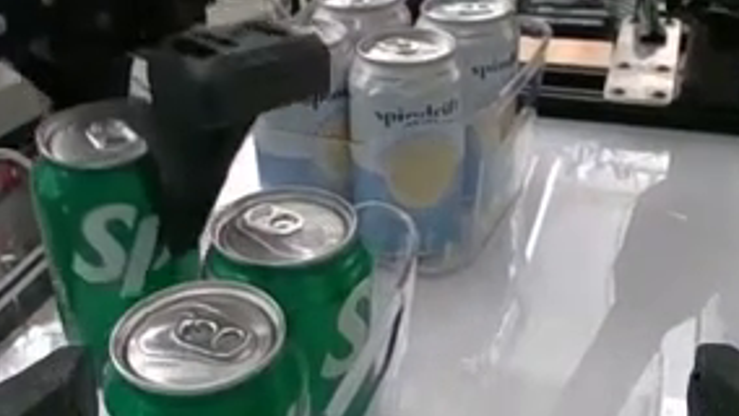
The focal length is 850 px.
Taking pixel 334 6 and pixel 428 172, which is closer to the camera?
pixel 428 172

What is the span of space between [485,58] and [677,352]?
0.193 m

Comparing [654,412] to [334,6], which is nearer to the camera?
[654,412]

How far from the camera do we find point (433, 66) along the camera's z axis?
1.511 ft

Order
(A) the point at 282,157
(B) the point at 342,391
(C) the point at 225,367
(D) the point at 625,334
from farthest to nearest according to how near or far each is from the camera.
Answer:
(A) the point at 282,157, (D) the point at 625,334, (B) the point at 342,391, (C) the point at 225,367

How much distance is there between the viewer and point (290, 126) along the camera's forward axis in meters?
0.495

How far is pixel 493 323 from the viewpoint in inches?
18.13

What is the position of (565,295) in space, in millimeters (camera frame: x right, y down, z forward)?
(110, 50, 482)

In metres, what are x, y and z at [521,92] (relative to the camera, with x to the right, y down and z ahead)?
(0.092, -0.070, 0.528)

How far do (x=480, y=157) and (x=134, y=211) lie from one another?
23.6cm

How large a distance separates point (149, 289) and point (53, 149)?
66mm

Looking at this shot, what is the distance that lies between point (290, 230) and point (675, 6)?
1.408 ft

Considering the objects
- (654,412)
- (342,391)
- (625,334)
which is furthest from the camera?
(625,334)

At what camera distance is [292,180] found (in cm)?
51.6

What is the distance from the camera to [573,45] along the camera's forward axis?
795mm

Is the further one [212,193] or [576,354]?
[576,354]

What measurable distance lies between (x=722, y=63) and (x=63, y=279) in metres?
0.501

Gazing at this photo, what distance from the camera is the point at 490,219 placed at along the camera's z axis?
1.732 ft

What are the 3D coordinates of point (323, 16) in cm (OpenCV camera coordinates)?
(-2.9, -11.8, 53.0)

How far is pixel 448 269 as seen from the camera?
19.88 inches

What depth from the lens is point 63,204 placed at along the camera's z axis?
1.042ft

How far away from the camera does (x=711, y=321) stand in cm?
45.8

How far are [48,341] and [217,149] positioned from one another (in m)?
0.219
